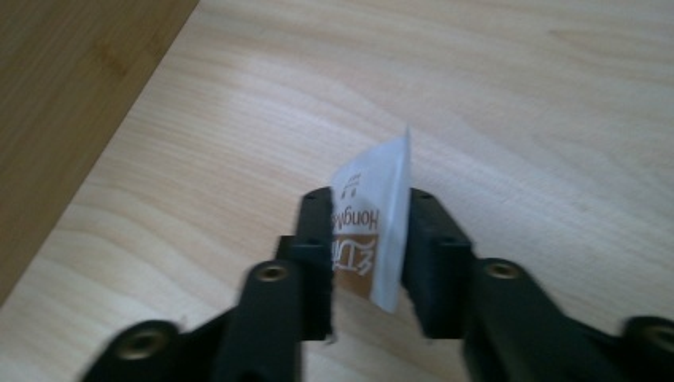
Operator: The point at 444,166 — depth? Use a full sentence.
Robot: The point at 444,166 lies at roughly 0.152m from the camera.
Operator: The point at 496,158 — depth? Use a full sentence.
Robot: The point at 496,158 lies at roughly 0.148m from the camera.
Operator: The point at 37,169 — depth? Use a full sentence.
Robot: The point at 37,169 lies at roughly 0.167m from the camera.
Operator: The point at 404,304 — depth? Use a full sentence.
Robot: The point at 404,304 lies at roughly 0.136m from the camera.
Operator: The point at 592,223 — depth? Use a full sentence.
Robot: The point at 592,223 lies at roughly 0.132m from the camera.
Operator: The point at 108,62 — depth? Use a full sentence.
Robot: The point at 108,62 lies at roughly 0.182m from the camera.
